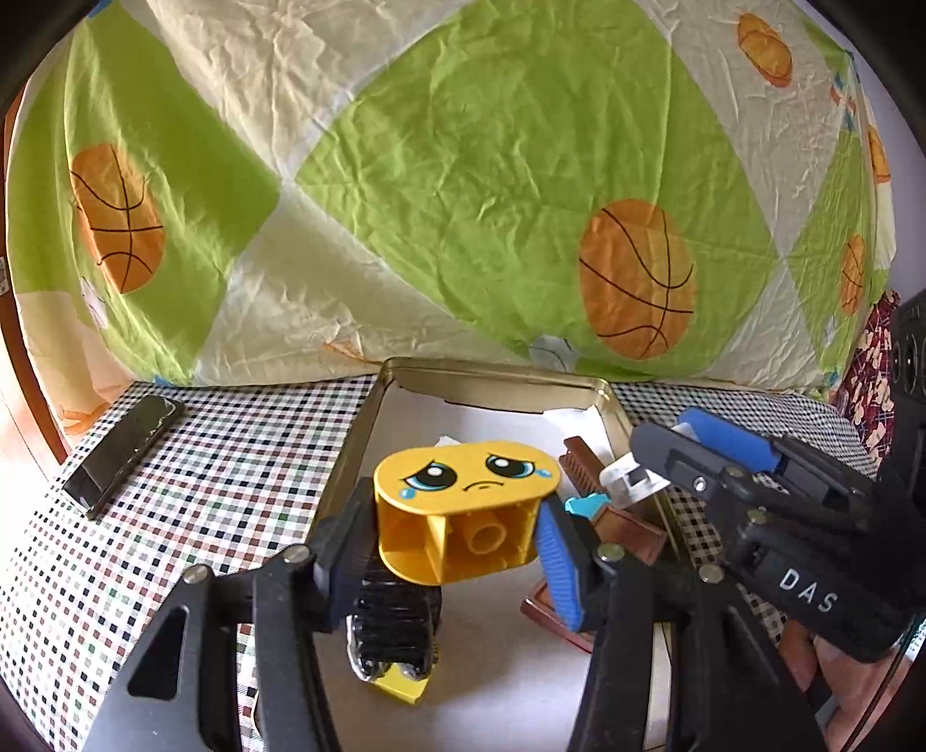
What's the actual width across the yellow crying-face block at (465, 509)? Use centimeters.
Best guess: 5.1 centimeters.
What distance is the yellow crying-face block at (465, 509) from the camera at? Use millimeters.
The depth is 94 millimeters.
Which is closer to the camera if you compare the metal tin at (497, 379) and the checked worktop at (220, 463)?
The checked worktop, by the look of it.
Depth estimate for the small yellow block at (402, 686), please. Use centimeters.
10.6 centimeters.
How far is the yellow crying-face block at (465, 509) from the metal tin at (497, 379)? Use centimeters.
They're about 22.2 centimeters apart.
